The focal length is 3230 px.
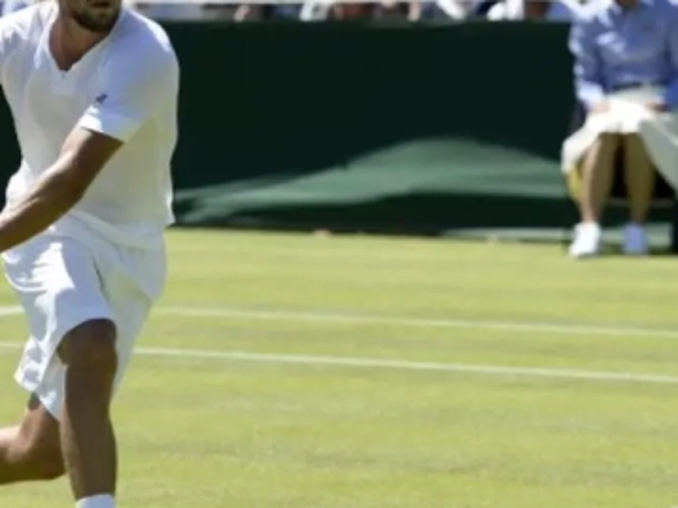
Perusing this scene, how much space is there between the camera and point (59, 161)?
7.96 meters

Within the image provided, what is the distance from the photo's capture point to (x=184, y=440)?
11038mm

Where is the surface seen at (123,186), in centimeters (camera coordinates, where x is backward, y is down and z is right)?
(-823, -17, -55)

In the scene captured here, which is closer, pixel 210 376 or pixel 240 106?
pixel 210 376

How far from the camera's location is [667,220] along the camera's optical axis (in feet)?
59.9

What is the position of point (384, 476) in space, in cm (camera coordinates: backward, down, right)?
(-1025, 71, 14)

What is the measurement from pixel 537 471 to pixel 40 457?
2552 mm

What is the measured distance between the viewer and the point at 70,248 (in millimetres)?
8139

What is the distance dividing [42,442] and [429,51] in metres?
10.8

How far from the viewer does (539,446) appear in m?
10.9

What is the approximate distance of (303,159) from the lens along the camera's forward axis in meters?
19.3

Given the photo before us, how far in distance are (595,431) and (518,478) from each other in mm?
1095

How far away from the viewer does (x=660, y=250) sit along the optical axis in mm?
18146

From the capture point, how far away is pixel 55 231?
822 cm

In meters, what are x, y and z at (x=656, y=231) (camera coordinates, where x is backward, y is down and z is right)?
(-18.35, -0.13, 1.79)

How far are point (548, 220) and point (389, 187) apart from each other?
104cm

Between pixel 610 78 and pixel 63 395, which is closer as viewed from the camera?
pixel 63 395

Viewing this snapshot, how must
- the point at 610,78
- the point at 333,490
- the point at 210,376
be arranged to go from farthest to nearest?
the point at 610,78
the point at 210,376
the point at 333,490

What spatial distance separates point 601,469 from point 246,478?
116 centimetres

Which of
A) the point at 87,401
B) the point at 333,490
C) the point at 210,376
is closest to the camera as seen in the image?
the point at 87,401

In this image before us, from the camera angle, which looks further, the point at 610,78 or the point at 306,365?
the point at 610,78

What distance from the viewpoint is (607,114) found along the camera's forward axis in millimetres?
17766

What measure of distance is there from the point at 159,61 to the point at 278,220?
11.4m
